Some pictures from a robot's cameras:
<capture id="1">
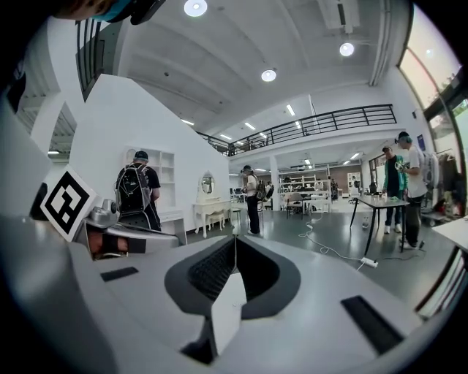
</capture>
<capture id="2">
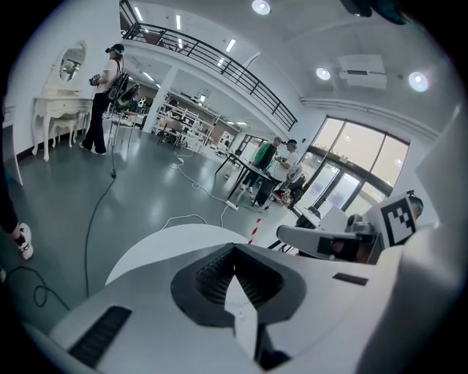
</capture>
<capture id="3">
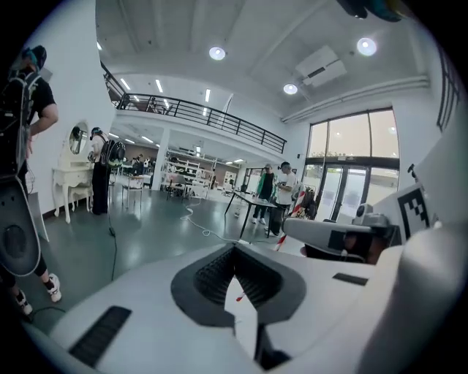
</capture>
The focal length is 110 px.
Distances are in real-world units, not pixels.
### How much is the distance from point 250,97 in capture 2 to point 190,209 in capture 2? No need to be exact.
~14 feet

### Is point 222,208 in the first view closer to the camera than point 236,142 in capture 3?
yes

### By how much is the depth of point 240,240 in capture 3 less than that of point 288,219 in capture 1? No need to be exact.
4 feet

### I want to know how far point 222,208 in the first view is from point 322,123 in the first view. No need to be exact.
~16 feet

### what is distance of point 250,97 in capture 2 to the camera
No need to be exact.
~11 feet

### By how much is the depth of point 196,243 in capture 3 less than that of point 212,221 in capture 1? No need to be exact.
4 feet

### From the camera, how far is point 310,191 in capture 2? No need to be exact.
~12 feet

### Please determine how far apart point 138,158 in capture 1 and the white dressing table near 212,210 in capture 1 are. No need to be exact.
~6 feet

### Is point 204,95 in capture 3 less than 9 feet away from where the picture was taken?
no

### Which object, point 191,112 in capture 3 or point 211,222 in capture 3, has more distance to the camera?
point 191,112 in capture 3

